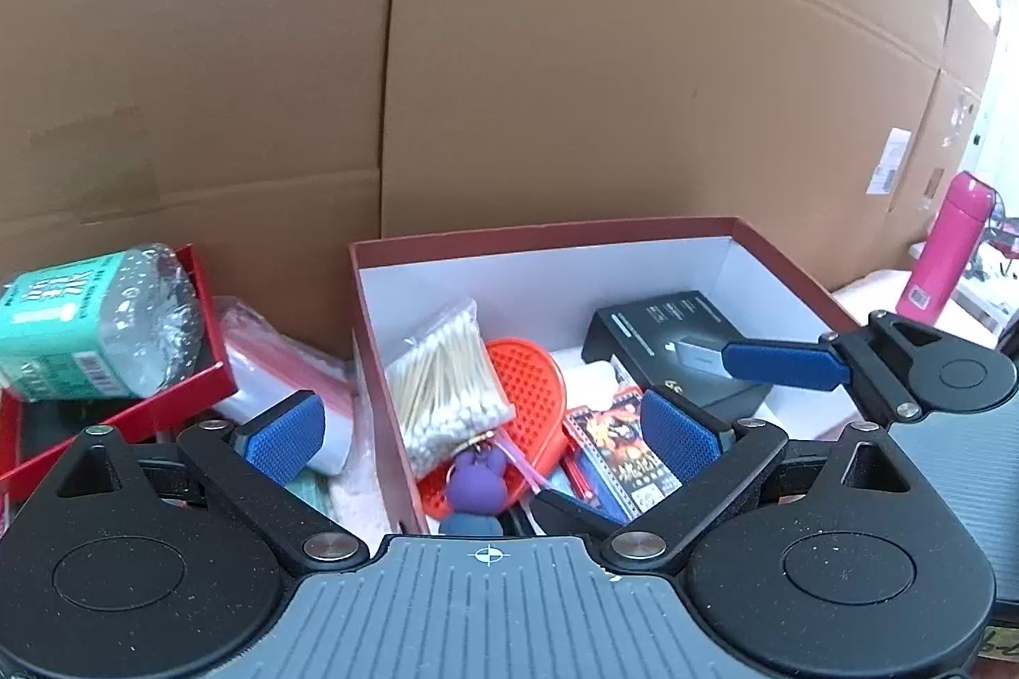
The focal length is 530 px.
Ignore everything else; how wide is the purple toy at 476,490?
1.1 in wide.
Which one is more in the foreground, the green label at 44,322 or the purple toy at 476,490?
I'd say the green label.
